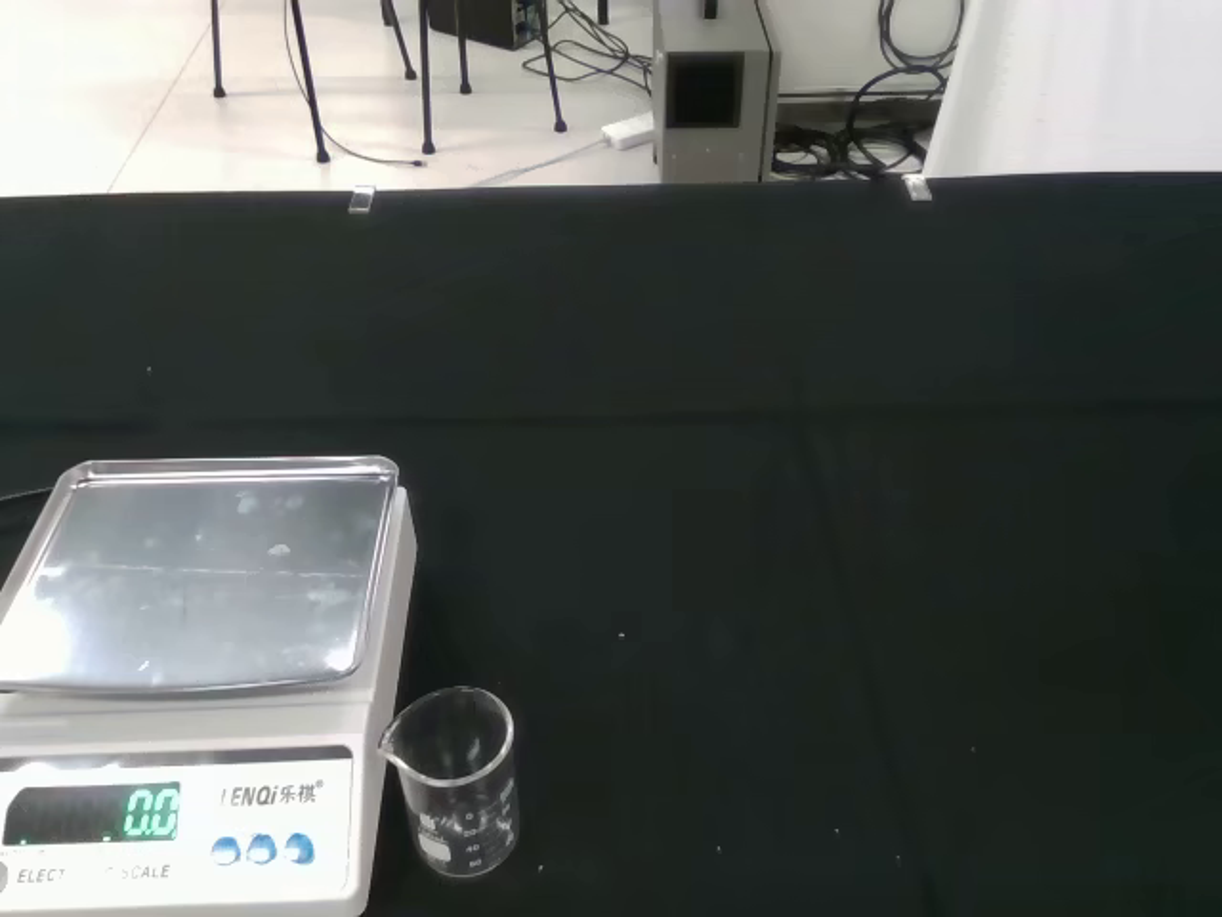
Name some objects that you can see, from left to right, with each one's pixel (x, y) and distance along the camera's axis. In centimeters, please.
silver digital scale: [199, 660]; 54.8 cm
clear glass beaker: [449, 749]; 54.5 cm
white power strip: [636, 130]; 256.8 cm
black cable: [636, 69]; 285.3 cm
gray metal box: [715, 81]; 212.0 cm

